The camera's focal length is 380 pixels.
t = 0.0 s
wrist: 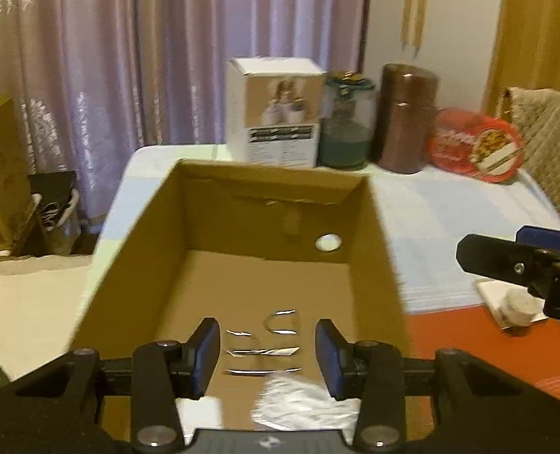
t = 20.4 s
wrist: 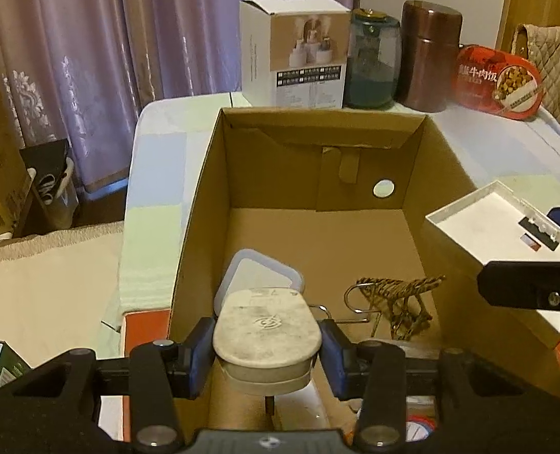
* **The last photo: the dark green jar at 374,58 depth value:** 56.1 cm
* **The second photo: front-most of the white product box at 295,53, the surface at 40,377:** the surface at 40,377
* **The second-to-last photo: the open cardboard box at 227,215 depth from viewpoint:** 44.3 cm
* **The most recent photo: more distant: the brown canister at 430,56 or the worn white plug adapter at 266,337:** the brown canister
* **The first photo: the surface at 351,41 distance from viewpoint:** 140.1 cm
